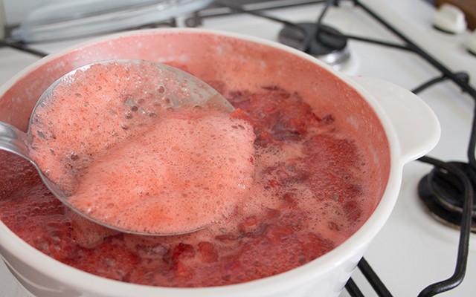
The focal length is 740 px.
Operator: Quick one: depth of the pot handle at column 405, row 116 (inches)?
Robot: 15.6 in
